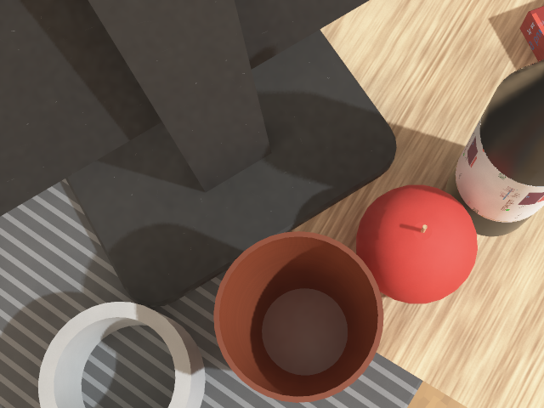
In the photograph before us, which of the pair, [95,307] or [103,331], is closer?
[95,307]

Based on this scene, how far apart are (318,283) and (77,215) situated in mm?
185

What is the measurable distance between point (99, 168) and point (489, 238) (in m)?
0.281

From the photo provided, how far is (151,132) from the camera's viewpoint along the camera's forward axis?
49.8cm

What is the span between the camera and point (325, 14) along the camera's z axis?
41.1 cm

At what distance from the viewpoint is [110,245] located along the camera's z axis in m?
0.477

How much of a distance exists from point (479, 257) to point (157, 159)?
9.35 inches

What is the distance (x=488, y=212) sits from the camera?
418 millimetres

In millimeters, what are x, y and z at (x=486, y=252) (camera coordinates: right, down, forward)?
(147, 33, 463)

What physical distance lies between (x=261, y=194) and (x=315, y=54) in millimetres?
115

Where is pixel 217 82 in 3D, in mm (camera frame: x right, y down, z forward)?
(-29, -64, 353)

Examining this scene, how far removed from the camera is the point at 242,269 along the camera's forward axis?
38.2 centimetres

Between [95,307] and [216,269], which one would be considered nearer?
[95,307]

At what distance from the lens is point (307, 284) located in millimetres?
454

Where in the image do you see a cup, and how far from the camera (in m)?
(298, 316), 0.458 m

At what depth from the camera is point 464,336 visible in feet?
1.474

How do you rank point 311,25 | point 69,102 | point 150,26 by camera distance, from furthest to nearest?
point 311,25, point 69,102, point 150,26

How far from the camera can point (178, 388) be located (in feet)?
1.341

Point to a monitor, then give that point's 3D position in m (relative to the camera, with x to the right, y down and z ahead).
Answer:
(205, 113), at (-0.037, -0.050, 0.377)
